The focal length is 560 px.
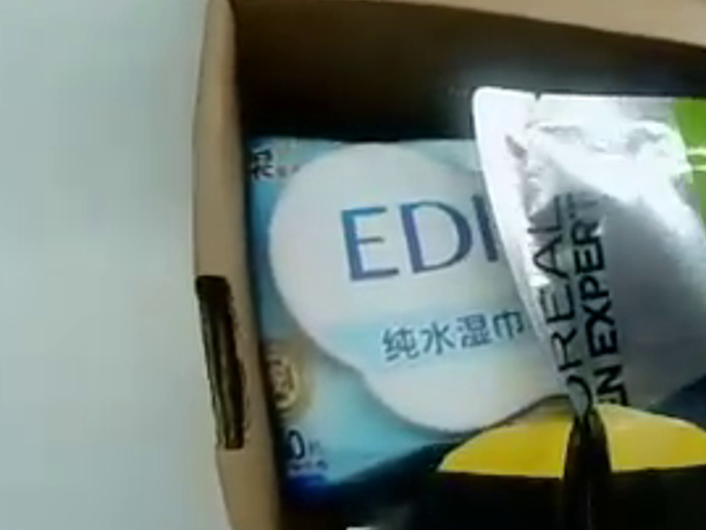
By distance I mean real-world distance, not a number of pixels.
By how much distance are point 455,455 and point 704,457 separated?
43 millimetres

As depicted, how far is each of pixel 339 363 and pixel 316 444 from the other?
0.068 ft

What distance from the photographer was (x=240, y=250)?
4.74 inches

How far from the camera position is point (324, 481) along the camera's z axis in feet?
0.411

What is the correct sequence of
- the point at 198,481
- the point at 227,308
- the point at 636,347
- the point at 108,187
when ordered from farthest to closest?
the point at 108,187
the point at 198,481
the point at 636,347
the point at 227,308

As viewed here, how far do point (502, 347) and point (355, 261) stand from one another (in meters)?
0.039

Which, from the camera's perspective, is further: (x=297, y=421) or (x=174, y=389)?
(x=174, y=389)

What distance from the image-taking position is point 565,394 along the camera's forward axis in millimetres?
122

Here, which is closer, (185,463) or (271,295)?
(271,295)

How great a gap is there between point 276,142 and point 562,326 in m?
0.086

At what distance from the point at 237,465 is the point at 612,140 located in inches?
4.47

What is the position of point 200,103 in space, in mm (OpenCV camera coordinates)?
(-31, -29, 103)

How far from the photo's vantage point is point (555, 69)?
14.3 centimetres

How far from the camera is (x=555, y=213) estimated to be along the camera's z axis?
0.402 ft

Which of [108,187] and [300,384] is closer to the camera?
[300,384]

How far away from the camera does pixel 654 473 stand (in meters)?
0.075

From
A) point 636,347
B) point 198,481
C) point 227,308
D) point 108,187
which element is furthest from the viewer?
point 108,187

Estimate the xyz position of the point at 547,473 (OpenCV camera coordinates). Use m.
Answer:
(0.029, 0.035, 0.084)

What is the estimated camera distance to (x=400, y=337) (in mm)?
124

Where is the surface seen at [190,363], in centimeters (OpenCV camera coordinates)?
(-5.5, 3.2, 17.4)

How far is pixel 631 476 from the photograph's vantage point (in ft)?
0.247

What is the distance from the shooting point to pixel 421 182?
13.7 centimetres

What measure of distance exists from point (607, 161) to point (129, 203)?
0.156 meters
